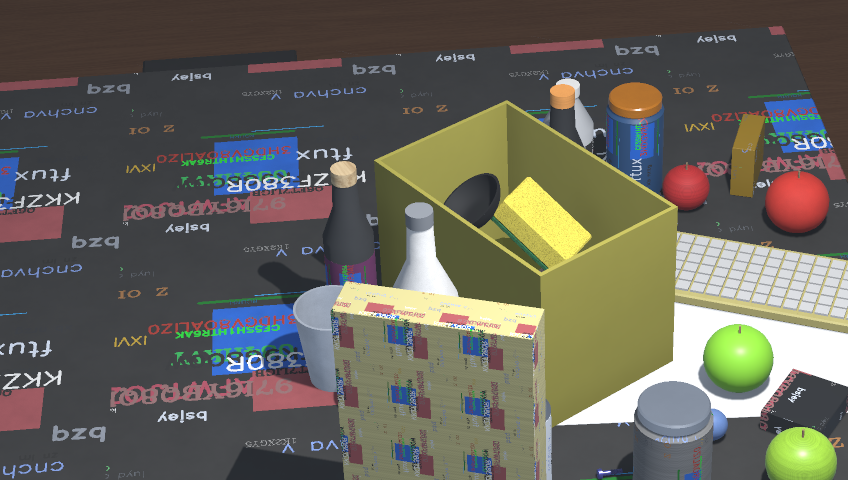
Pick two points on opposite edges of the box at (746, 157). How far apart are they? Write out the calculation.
Actual size ≈ 10.7 cm
Opposite edges: (744, 196), (750, 115)
Apparent size = √((750 - 744)² + (196 - 115)²) = 81 px
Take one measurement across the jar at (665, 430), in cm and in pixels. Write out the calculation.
Actual size ≈ 8.2 cm
Opposite edges: (634, 430), (712, 430)
Apparent size = 712 - 634 = 78 px
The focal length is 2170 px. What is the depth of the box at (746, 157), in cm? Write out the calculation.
Depth = focal length · actual size / apparent size = 2170 · 10.7 / 81 = 286.7 cm
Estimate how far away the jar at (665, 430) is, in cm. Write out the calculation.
Depth = focal length · actual size / apparent size = 2170 · 8.2 / 78 = 228.1 cm
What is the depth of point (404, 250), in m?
2.55
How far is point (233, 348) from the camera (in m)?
2.60
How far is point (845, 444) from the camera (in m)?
2.42
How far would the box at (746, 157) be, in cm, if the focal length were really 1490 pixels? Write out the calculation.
Depth = focal length · actual size / apparent size = 1490 · 10.7 / 81 = 196.8 cm
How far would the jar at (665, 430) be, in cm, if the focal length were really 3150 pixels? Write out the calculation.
Depth = focal length · actual size / apparent size = 3150 · 8.2 / 78 = 331.2 cm
